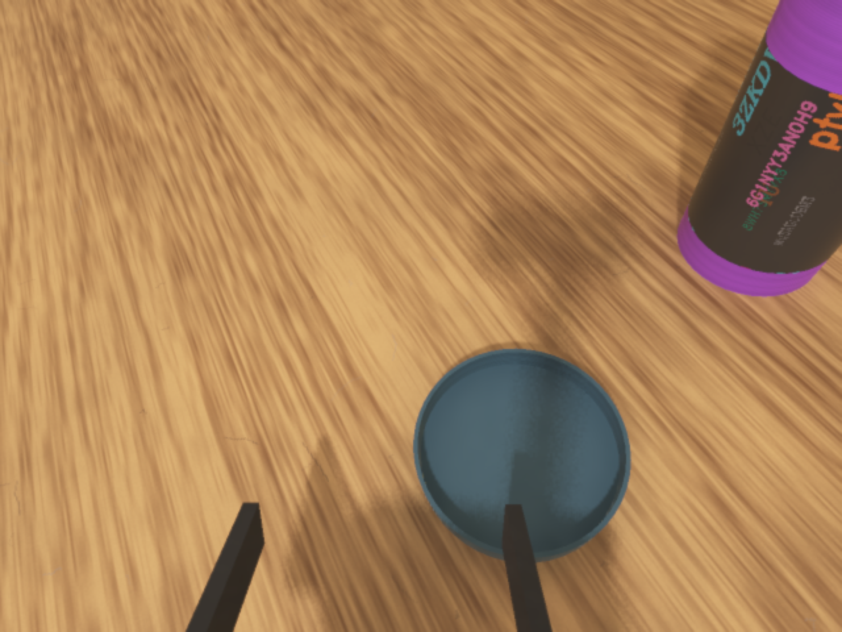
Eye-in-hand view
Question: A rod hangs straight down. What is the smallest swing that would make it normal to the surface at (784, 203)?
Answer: 90°

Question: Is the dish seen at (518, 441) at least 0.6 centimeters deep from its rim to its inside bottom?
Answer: yes

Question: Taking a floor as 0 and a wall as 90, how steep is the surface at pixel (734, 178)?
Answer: 90°

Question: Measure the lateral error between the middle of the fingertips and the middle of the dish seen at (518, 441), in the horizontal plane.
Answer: 5.0 centimeters

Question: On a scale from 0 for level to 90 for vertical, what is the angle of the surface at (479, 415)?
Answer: 0°

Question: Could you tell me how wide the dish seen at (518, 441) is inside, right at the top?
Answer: 6.8 centimeters

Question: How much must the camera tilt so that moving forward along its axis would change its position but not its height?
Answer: 56°

